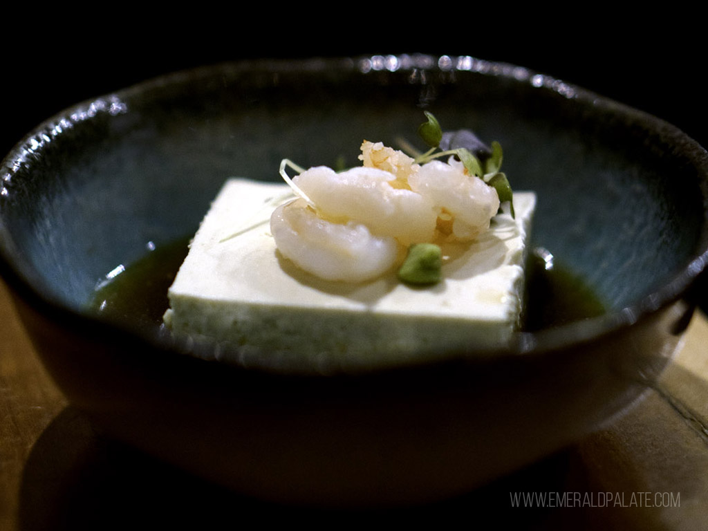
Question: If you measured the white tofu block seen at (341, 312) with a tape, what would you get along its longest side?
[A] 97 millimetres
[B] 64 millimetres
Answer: B

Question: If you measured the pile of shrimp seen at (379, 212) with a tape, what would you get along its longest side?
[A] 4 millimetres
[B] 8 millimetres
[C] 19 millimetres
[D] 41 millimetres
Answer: D

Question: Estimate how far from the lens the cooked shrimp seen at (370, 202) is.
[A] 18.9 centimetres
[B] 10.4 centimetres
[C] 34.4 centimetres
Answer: A

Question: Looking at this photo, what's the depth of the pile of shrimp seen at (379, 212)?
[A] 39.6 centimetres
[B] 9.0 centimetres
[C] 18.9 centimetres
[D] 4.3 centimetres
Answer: C

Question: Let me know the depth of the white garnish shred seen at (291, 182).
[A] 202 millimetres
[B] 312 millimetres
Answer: A

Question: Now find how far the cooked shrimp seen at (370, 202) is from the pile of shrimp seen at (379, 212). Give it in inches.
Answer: 0.1 inches

